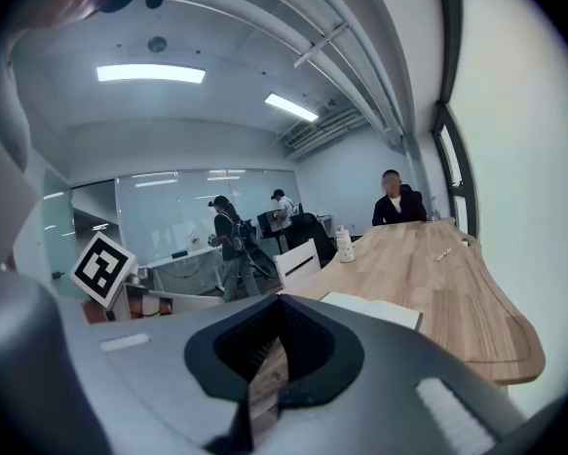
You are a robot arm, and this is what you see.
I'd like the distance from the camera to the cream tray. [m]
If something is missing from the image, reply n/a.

n/a

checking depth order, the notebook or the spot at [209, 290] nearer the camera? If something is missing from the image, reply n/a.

notebook

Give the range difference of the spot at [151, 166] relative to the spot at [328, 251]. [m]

0.50

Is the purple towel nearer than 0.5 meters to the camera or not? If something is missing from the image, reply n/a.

n/a

